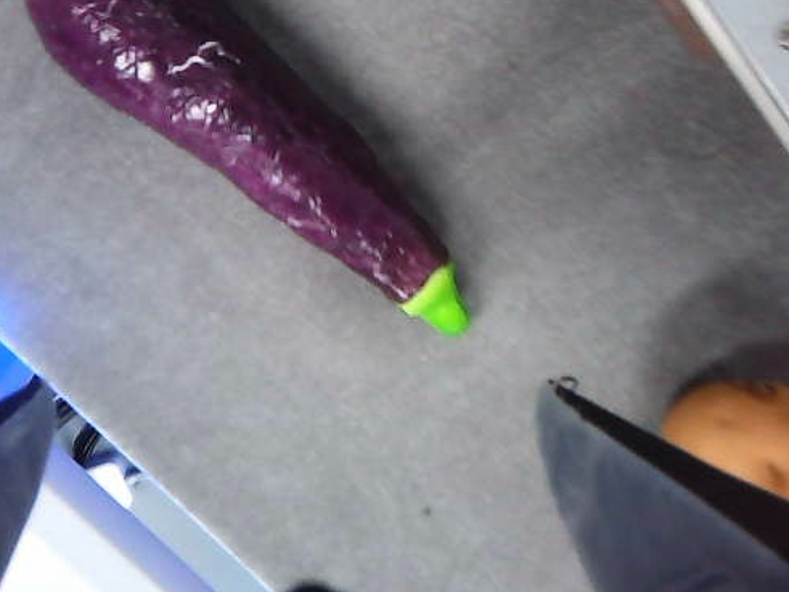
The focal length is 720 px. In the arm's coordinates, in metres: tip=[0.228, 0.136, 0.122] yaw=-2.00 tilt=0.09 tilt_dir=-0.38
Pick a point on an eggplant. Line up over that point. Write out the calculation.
Eggplant: pixel (126, 20)
Going straight down, the gripper lands at: (301, 238)
Error right in the image ≈ -0.047 m
Error up in the image ≈ 0.069 m
Image right, in the arm's axes = (cos(yaw), sin(yaw)) = (cos(-2.00), sin(-2.00)) = (-0.416, -0.909)
Image up, in the arm's axes = (-sin(yaw), cos(yaw)) = (0.909, -0.416)
Move = error right * image right + error up * image up = -0.047 * (-0.416, -0.909) + 0.069 * (0.909, -0.416) = (0.082, 0.014) m
Goal = tip + move = (0.228, 0.136) + (0.082, 0.014) = (0.310, 0.150) m
Length of the move = sqrt(0.082^2 + 0.014^2) = 0.083 m
Already lined up (within 0.02 m)? 0.083 >= 0.02, so no
